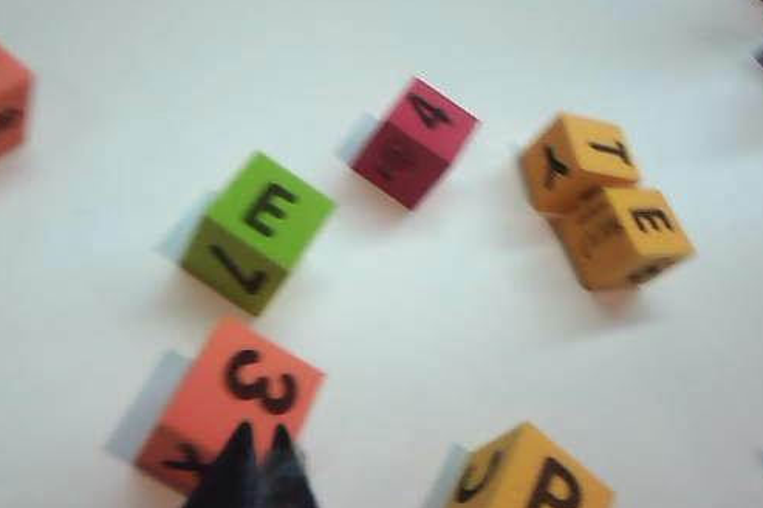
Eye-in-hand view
If some code reports x(the green block at 259,226) > x(the pink block at 420,138) for this photo, which way across the image, right or left, does its x-axis run?
left
Which way should the green block at 259,226 slide to reach the nearer side edge of the photo, left or right?
left
If someone said the camera shows the pink block at 420,138 on the gripper's left, would you agree or disagree?
disagree
